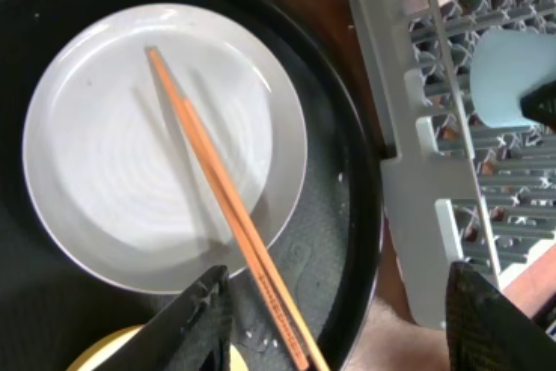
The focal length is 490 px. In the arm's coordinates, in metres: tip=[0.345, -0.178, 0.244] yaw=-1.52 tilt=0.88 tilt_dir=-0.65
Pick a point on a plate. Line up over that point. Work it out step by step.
Plate: at (125, 207)
Going straight down, the gripper lands at: (83, 228)
Gap right in the picture ≈ 0.025 m
Gap up in the picture ≈ 0.013 m
Picture right, in the arm's axes = (cos(yaw), sin(yaw)) = (cos(-1.52), sin(-1.52)) = (0.051, -0.999)
Picture up, in the arm's axes = (-sin(yaw), cos(yaw)) = (0.999, 0.051)
Move = gap right × picture right + gap up × picture up = 0.025 × (0.051, -0.999) + 0.013 × (0.999, 0.051) = (0.014, -0.024) m
Target = tip + move = (0.345, -0.178) + (0.014, -0.024) = (0.359, -0.202) m
Distance to move = √(0.014² + (-0.024)²) = 0.028 m
Lined up already (within 0.02 m)? 0.028 ≥ 0.02, so no
